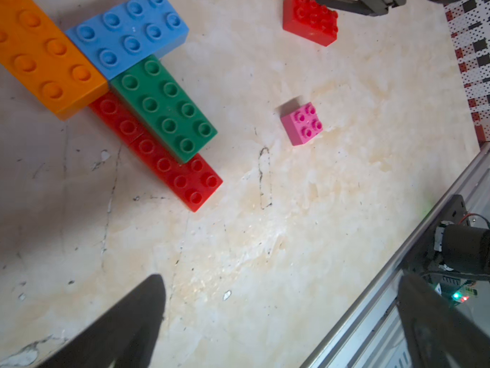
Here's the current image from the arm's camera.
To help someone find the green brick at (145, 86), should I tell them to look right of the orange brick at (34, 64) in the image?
yes

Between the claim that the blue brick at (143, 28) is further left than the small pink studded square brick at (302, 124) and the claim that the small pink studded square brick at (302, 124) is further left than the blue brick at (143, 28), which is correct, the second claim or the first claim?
the first claim

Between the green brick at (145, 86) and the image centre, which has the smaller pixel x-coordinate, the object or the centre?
the object

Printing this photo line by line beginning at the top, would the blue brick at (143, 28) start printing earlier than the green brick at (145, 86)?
yes

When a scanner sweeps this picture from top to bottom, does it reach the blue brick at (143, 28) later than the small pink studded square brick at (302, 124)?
no

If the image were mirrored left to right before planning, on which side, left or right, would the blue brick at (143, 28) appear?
right

